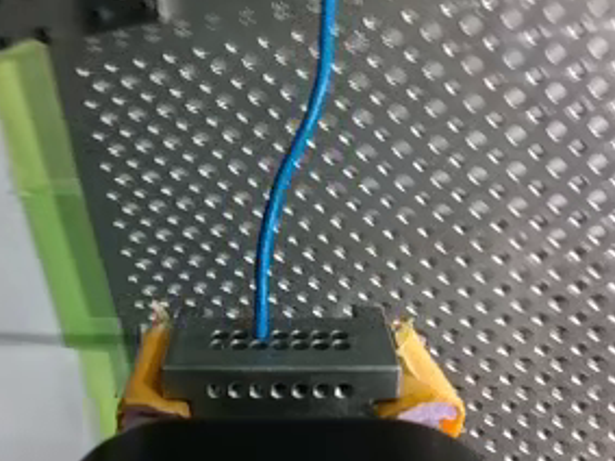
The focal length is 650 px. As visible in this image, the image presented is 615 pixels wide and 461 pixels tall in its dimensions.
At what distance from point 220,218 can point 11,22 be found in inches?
7.02

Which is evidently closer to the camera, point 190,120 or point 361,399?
point 361,399

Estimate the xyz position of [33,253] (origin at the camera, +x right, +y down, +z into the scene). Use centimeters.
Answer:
(-19.7, 1.6, 46.2)

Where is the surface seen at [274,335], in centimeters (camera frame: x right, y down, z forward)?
(-0.6, 2.0, 12.2)

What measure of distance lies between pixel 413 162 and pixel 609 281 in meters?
0.127

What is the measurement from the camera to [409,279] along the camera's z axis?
40.4 cm

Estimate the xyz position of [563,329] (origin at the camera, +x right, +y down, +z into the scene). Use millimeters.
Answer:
(151, 59, 395)

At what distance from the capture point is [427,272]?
0.397 meters

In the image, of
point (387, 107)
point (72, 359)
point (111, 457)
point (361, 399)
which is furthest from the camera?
point (72, 359)

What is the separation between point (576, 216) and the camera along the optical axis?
1.219 ft

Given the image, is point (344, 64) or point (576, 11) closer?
point (576, 11)

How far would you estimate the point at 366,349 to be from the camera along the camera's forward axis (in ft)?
0.385

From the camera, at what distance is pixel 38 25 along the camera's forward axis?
40.4 centimetres

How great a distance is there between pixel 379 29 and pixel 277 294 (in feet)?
0.574

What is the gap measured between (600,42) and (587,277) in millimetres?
126

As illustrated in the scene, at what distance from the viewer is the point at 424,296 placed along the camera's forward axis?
0.403m

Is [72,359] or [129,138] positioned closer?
[129,138]

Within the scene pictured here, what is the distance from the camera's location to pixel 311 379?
0.111 meters

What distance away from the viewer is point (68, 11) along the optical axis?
396 millimetres

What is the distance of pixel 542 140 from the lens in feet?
1.179

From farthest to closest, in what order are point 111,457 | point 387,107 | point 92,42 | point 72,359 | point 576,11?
point 72,359
point 92,42
point 387,107
point 576,11
point 111,457

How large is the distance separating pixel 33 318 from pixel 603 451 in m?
0.401

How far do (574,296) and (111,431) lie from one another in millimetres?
348
